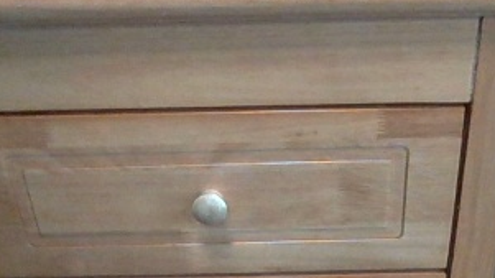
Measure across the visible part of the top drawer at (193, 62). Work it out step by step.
Actual size ≈ 5.5 cm
Edges: (193, 26), (194, 106)
Size in pixels = √((194 − 193)² + (106 − 26)²) = 80 px
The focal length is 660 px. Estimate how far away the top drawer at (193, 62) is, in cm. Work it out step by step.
Depth = focal length × actual size ÷ size in pixels = 660 × 5.5 ÷ 80 = 45.4 cm
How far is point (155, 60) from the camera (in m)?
0.433
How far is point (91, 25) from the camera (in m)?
0.418
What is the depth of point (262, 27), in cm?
42.2
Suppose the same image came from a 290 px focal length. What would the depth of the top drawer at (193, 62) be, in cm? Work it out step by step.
Depth = focal length × actual size ÷ size in pixels = 290 × 5.5 ÷ 80 = 19.9 cm
